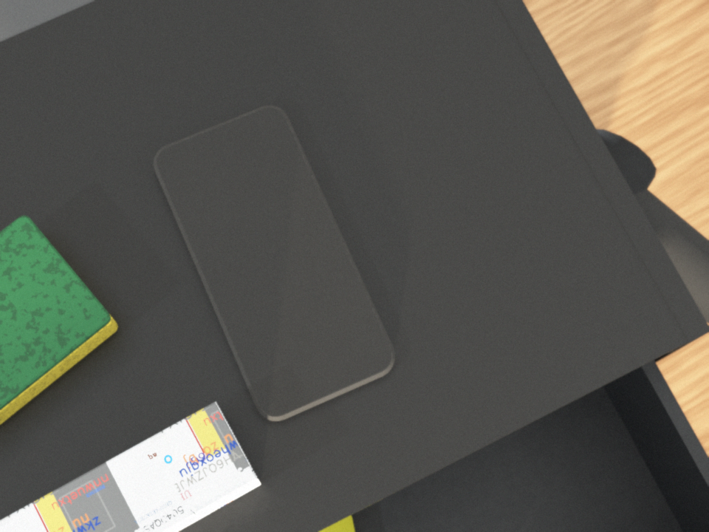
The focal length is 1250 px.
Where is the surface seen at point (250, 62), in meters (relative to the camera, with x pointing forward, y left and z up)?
(0.679, 0.057, 0.111)

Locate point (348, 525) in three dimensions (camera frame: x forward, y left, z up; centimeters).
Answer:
(73.1, 0.3, -15.2)

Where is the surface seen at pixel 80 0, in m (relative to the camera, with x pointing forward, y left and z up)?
(2.039, 0.448, 0.434)

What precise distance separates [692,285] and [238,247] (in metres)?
0.371

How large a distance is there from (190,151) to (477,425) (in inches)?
8.17

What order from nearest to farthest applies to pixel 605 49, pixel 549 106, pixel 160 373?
pixel 160 373
pixel 549 106
pixel 605 49

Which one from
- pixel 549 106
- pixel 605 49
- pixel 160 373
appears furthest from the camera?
pixel 605 49

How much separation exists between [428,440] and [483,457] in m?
0.134

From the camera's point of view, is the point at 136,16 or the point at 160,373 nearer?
the point at 160,373

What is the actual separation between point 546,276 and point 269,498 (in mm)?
184

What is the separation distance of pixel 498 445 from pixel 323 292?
18.5cm

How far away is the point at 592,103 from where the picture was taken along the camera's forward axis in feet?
4.545

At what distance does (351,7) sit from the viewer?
68.8 cm

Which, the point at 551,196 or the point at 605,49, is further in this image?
the point at 605,49

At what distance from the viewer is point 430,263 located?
0.656m

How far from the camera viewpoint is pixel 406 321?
2.128ft

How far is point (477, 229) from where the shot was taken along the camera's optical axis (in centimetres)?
66.2

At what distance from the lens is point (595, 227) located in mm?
664

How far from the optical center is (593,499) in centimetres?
75.6

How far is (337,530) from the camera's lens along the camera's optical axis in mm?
732

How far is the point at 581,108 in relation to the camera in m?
0.679

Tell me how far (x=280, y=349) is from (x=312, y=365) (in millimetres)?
18

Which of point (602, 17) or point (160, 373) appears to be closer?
point (160, 373)
